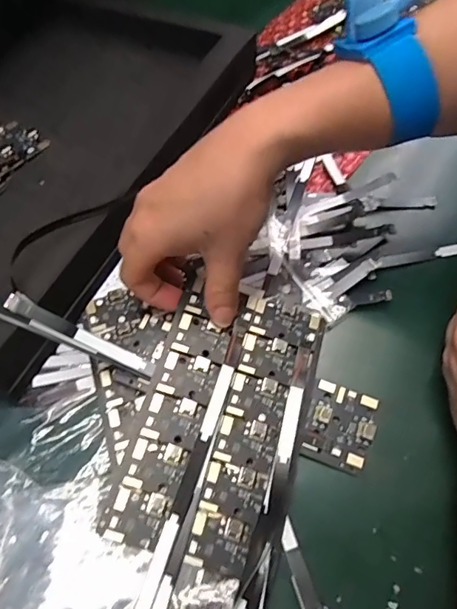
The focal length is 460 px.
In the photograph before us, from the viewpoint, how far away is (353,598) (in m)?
0.20

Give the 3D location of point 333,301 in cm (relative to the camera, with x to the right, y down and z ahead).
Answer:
(5.9, -0.2, 25.9)

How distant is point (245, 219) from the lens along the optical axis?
20.0 centimetres

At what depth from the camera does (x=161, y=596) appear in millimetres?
187

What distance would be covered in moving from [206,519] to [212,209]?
0.451 feet

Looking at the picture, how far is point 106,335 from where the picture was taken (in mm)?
259

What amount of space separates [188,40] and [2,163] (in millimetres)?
165

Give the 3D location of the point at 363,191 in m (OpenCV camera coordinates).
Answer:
(0.086, -0.072, 0.293)

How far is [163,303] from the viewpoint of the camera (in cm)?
24.2

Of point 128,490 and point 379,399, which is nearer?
point 128,490

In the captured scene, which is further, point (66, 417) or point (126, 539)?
point (66, 417)

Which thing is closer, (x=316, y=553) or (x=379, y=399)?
(x=316, y=553)

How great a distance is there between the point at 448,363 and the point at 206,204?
0.14 metres

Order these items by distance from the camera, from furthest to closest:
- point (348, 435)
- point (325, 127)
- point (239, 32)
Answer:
point (239, 32) > point (348, 435) > point (325, 127)

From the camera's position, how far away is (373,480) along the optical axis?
0.719 feet

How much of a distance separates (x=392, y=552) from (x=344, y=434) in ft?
0.18

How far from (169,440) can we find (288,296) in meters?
0.10

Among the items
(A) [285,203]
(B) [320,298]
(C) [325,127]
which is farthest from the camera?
(A) [285,203]

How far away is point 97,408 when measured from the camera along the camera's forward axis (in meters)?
0.24

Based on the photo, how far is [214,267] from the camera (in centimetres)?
22.1

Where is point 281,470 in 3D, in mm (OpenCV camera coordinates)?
(24, 75, 208)

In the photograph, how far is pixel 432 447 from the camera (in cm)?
22.8

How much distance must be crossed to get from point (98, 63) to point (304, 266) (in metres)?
0.27
